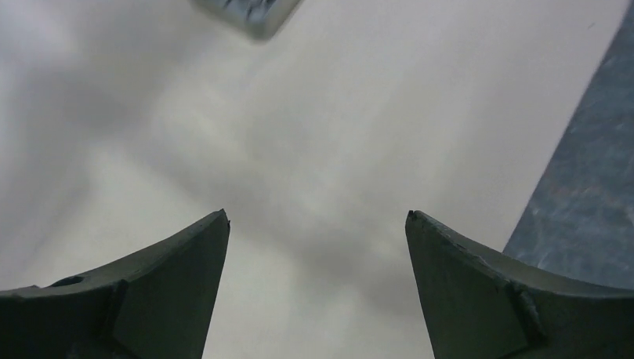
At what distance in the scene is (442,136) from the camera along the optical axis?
0.279 metres

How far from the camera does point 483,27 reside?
11.61 inches

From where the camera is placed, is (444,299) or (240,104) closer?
(444,299)

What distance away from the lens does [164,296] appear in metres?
0.089

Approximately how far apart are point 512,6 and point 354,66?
15.3 centimetres

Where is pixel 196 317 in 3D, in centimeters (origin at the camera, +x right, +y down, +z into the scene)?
(-4.0, 4.5, 11.1)

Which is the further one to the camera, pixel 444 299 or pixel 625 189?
pixel 625 189

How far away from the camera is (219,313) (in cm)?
25.8

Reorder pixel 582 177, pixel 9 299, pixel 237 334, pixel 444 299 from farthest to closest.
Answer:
pixel 582 177 > pixel 237 334 > pixel 444 299 > pixel 9 299

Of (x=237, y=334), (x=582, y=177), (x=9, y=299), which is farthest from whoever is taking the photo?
(x=582, y=177)

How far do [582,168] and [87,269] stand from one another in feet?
1.341

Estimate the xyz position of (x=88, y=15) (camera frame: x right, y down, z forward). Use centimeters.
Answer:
(-20.2, -14.5, 29.9)

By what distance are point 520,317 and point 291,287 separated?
212 millimetres

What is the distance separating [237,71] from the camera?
0.289 m

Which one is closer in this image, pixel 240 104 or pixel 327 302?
pixel 327 302

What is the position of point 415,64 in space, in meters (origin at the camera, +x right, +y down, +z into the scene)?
(0.085, -0.099, 0.290)

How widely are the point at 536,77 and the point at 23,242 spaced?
0.443m

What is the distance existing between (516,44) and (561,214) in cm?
15.0

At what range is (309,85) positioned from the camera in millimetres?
287

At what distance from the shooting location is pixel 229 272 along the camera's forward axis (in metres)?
0.263

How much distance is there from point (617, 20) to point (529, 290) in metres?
0.359

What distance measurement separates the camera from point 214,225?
0.425 feet

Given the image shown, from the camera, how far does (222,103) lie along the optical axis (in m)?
0.285
